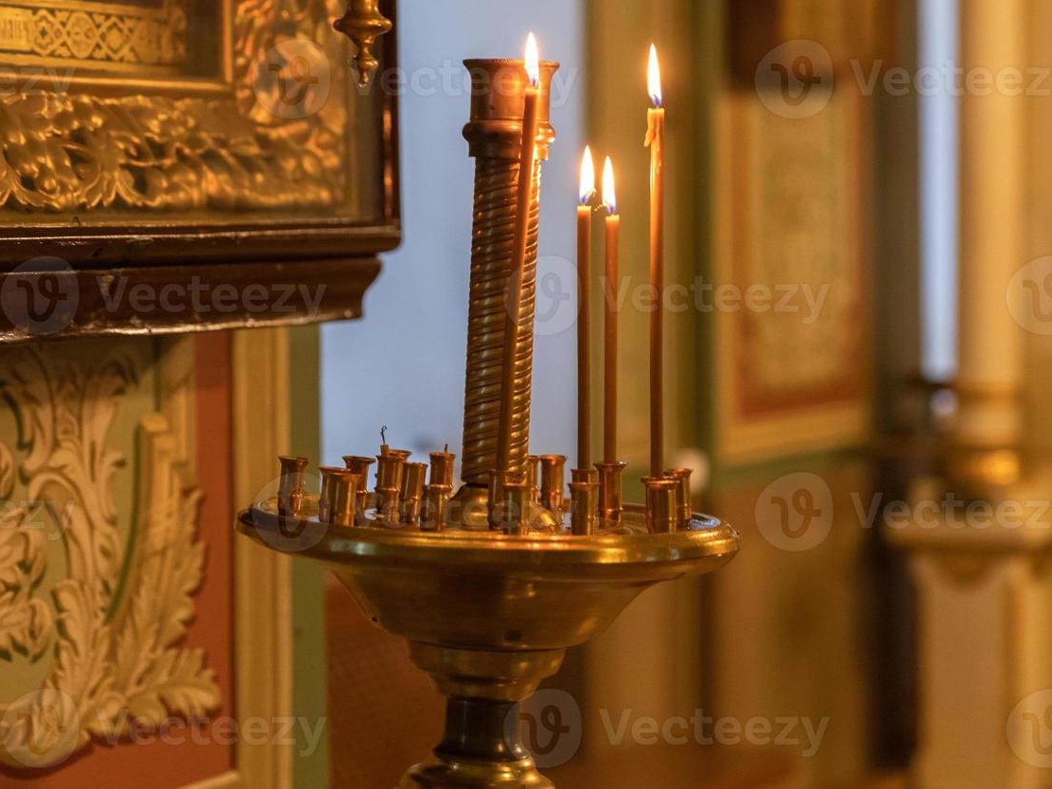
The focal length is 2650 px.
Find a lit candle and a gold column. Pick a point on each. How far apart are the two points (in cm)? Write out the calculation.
Lit candle: at (518, 250), depth ≈ 114.7 cm
Gold column: at (496, 264), depth ≈ 115.2 cm
Difference in the image plane ≈ 1.1 cm
Depth difference = 115.2 − 114.7 = 0.5 cm
Distance = √(difference in the image plane² + depth difference²) = √(1.1² + 0.5²) = 1.2 cm
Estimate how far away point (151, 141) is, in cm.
131.5
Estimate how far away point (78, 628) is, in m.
1.420
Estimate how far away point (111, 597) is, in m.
1.441
